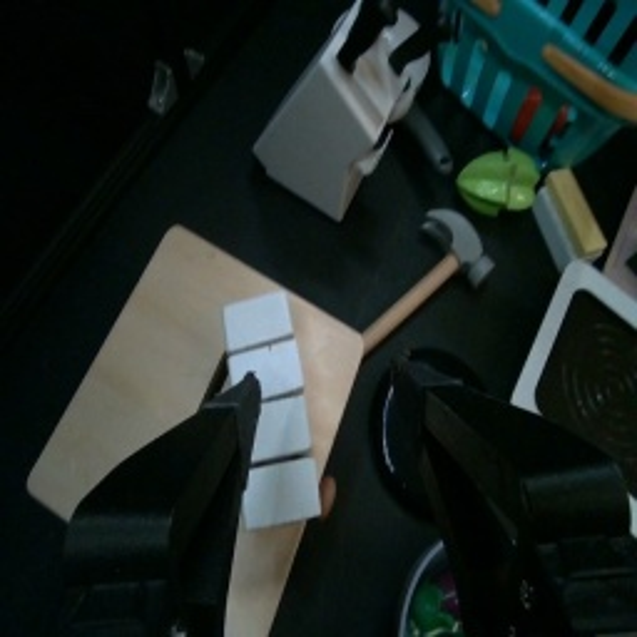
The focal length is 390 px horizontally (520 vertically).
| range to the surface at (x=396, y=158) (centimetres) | 42.7 |
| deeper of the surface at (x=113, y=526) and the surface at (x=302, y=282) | surface at (x=302, y=282) |
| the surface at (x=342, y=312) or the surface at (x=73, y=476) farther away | surface at (x=342, y=312) |
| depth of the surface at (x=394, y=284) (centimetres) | 37.8 |
